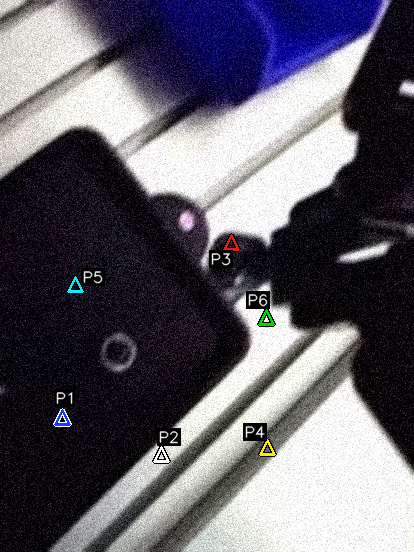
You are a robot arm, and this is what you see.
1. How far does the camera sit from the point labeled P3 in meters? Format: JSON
{"value_m": 0.171}
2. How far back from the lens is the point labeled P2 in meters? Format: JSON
{"value_m": 0.334}
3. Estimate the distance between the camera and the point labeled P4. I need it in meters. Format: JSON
{"value_m": 0.353}
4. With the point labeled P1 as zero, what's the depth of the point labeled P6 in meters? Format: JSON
{"value_m": 0.061}
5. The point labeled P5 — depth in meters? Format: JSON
{"value_m": 0.317}
